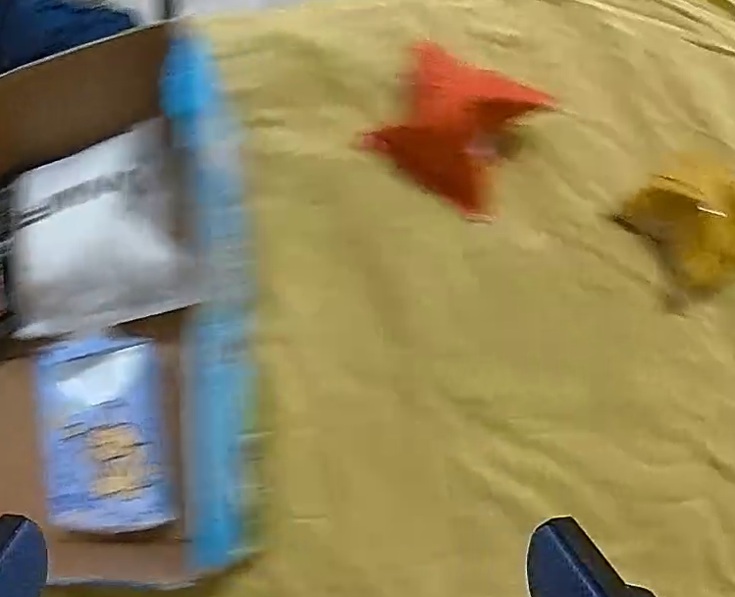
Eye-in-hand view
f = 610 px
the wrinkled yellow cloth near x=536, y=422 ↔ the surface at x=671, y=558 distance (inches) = 4
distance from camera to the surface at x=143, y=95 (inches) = 12
